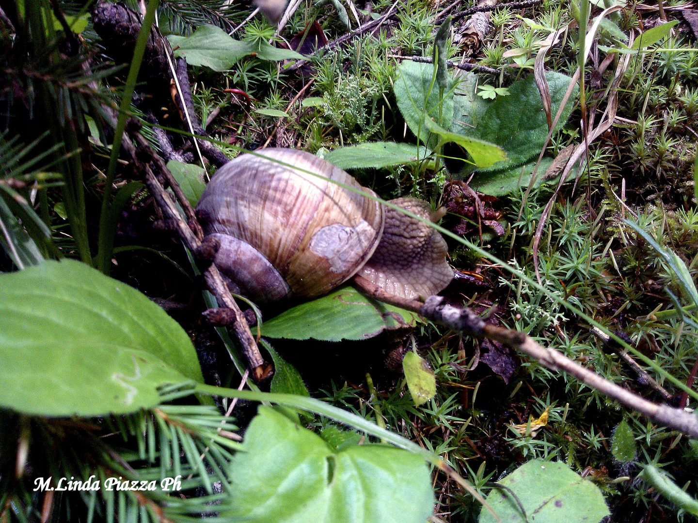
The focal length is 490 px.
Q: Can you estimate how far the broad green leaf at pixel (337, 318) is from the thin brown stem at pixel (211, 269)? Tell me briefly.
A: Just about 3.1 centimeters.
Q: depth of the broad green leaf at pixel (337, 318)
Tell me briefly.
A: Maybe 11.6 centimeters.
